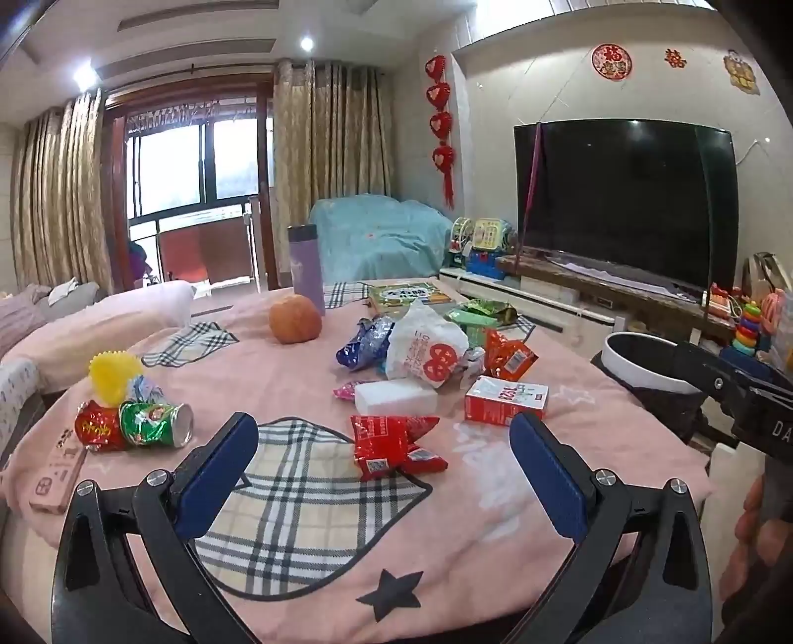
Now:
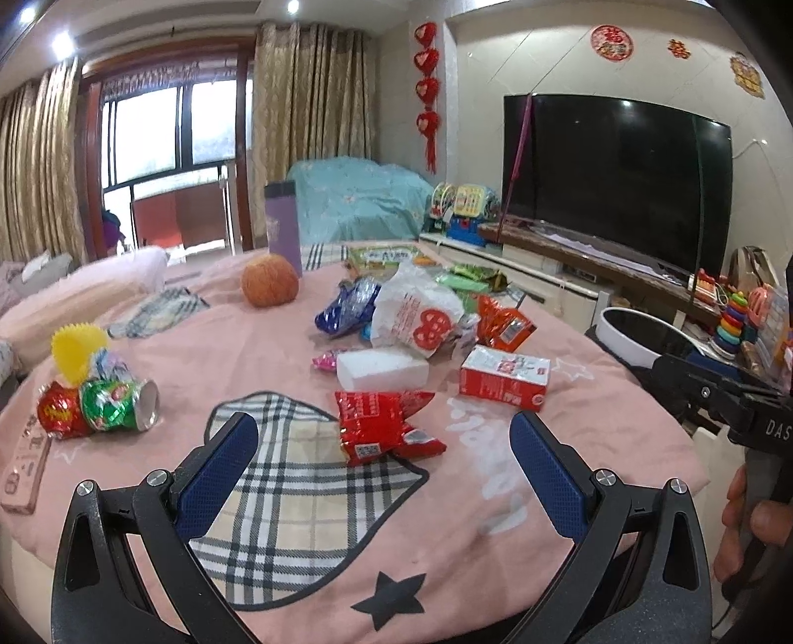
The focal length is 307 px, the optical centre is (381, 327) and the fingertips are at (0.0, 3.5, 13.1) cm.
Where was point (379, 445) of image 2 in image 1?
[387, 461]
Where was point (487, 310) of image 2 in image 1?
[494, 342]
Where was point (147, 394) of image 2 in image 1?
[182, 416]
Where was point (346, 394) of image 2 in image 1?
[360, 417]
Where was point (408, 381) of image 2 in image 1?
[418, 409]
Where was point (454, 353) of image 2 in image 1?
[462, 383]
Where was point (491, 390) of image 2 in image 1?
[493, 415]
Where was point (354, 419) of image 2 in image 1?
[366, 439]
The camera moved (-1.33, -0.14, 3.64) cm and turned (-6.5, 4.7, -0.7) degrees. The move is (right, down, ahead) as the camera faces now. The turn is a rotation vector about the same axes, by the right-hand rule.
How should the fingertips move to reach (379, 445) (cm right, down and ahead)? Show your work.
Match in image 1: (387, 461)
Lens distortion: too large to triangulate
Depth by eye ≈ 19.0 cm
Right of the camera ≈ -0.1 cm
Down from the camera ≈ 7.7 cm
Offset = (right, down, depth) − fingertips = (-0.1, 7.7, 19.0) − (0.0, 3.5, 13.1) = (-0.1, 4.2, 5.9) cm
Is that point where the fingertips would close? no
